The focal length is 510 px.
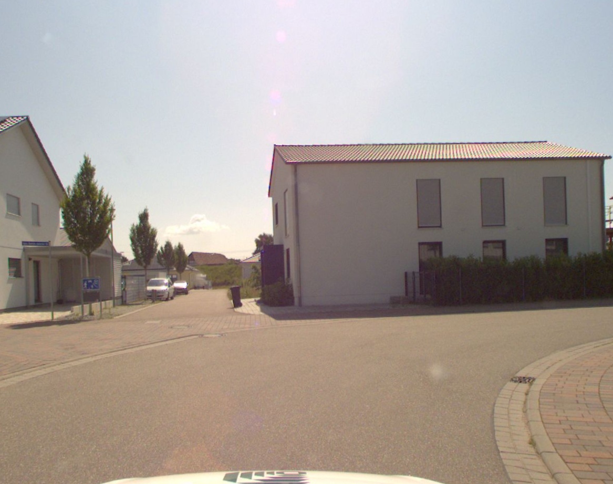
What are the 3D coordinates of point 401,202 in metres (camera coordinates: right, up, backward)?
(3.92, 1.60, -22.47)

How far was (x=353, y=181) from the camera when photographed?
22.2 metres

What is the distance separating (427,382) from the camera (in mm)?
7326

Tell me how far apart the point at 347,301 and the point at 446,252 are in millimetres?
4748

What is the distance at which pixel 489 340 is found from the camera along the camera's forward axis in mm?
11417

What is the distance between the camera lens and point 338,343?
11237 mm

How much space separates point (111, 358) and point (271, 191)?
68.9 ft

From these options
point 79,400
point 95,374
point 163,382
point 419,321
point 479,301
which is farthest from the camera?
point 479,301

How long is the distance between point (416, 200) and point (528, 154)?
568 centimetres

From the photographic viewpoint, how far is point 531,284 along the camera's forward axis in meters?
20.2

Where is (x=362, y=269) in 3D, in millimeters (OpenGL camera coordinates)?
(2245, -1174, -21995)

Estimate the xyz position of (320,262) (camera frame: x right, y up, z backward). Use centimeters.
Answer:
(47, -90, -2171)

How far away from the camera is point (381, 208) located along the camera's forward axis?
22.3m

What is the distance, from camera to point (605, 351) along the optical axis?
9.76m

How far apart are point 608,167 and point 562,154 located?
2.00 meters

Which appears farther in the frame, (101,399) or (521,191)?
(521,191)

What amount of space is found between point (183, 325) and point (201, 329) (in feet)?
5.30

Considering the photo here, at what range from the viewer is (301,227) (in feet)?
71.1

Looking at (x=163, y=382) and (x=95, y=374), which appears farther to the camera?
(x=95, y=374)

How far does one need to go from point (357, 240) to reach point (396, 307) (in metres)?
3.80

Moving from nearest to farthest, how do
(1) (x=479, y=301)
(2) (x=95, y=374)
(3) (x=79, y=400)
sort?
1. (3) (x=79, y=400)
2. (2) (x=95, y=374)
3. (1) (x=479, y=301)

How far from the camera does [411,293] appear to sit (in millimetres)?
22239
